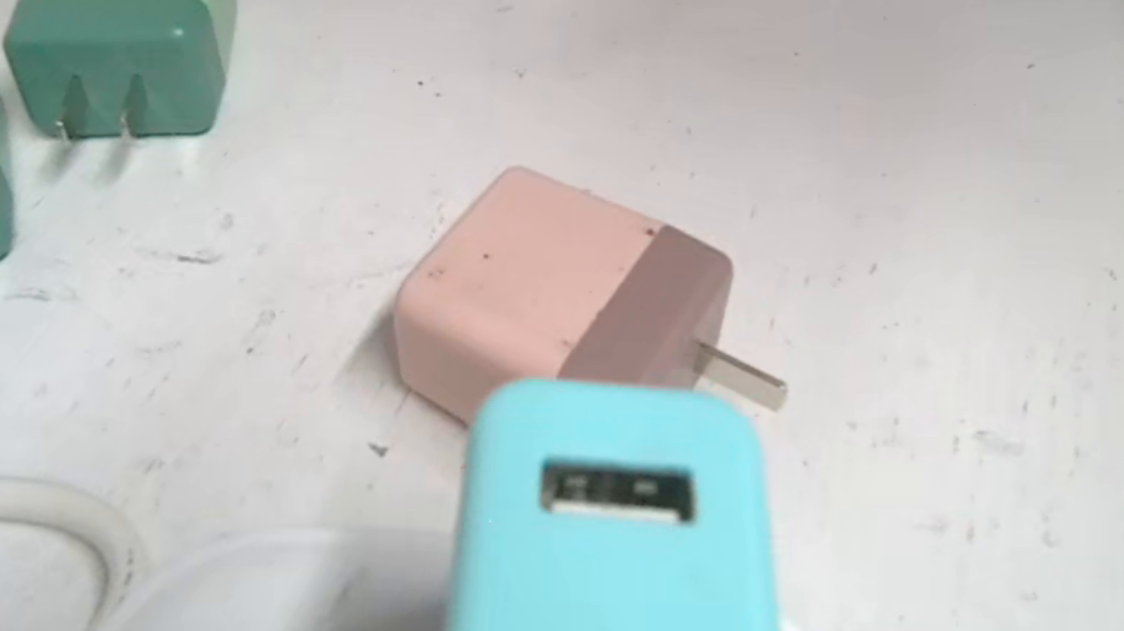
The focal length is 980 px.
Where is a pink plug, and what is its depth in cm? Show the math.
Location: (559, 285)
Edges: (396, 298), (730, 284)
Apparent span = sqrt((730 - 396)^2 + (298 - 284)^2) = 334 px
True span: about 5.6 cm
Distance = focal length * true span / apparent span = 980 * 5.6 / 334 = 16.4 cm
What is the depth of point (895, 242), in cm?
20.6
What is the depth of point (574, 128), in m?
0.227
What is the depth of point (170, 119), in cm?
21.7
